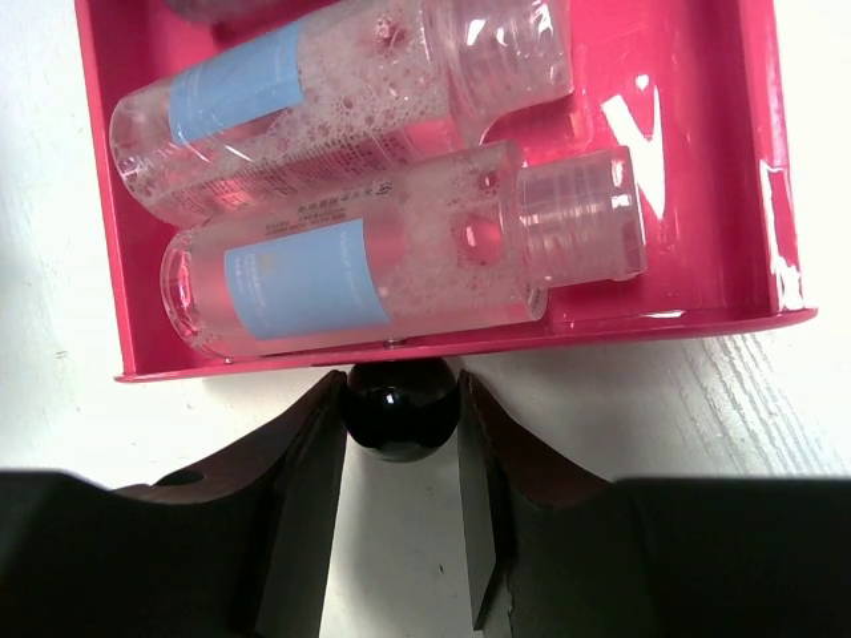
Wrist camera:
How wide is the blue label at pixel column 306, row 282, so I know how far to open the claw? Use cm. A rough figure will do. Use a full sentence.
The real-world width of the blue label at pixel column 306, row 282 is close to 2 cm.

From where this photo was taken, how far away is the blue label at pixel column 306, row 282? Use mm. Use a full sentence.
Along the camera's viewing axis, the blue label at pixel column 306, row 282 is 113 mm out.

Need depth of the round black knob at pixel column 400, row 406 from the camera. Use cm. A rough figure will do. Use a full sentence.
The round black knob at pixel column 400, row 406 has a depth from the camera of 12 cm.

